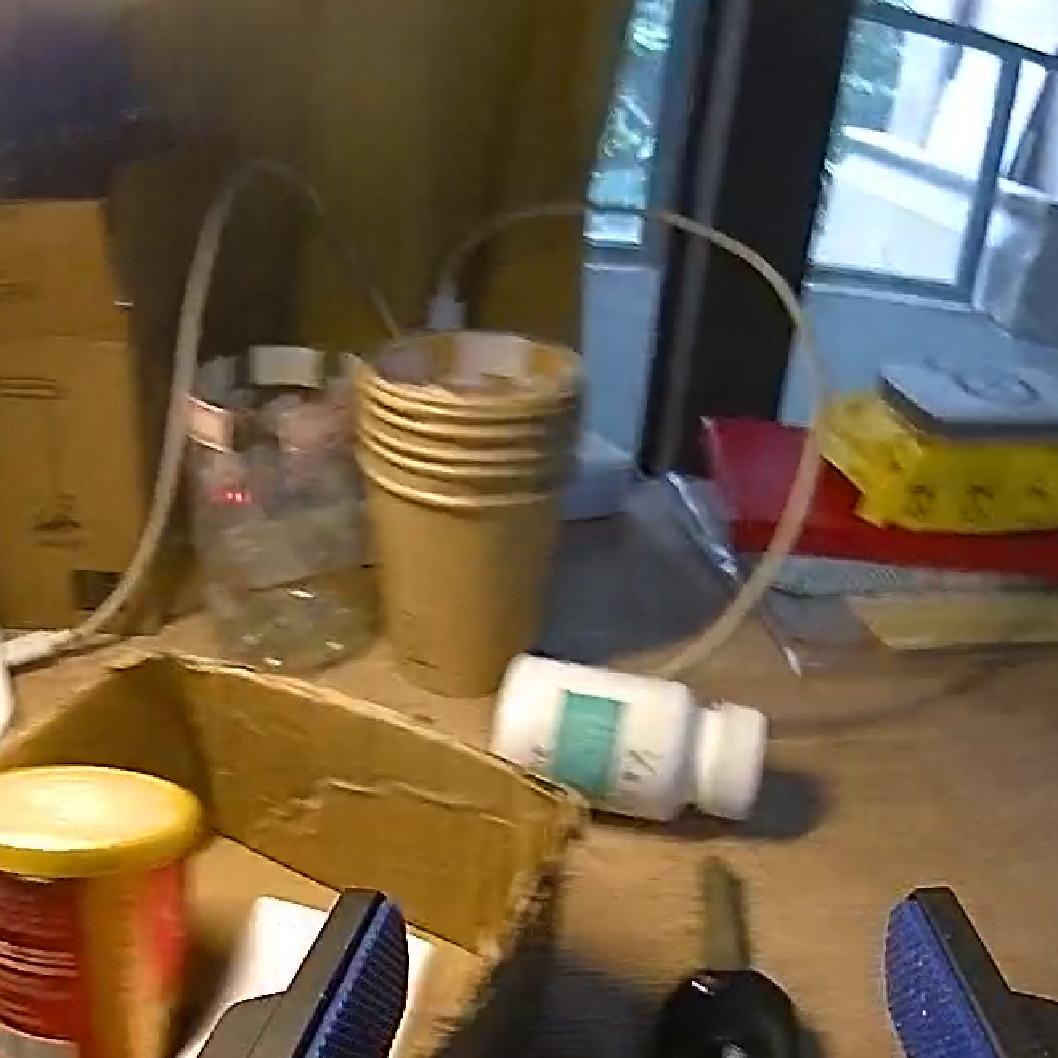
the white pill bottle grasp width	40 mm
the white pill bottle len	78 mm
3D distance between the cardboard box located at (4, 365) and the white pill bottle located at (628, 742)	247 mm
